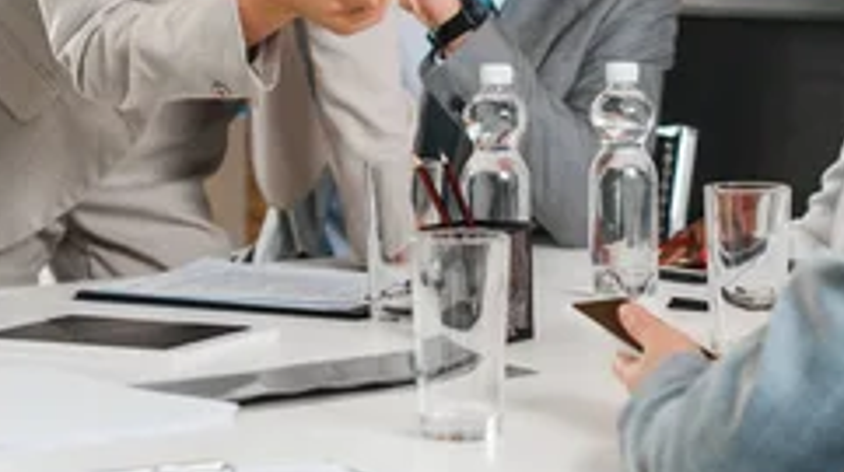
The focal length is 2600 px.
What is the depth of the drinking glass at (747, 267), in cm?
214.1
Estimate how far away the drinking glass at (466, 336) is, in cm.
173.7
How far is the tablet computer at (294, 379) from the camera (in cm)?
193.0
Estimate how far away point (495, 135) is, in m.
2.18
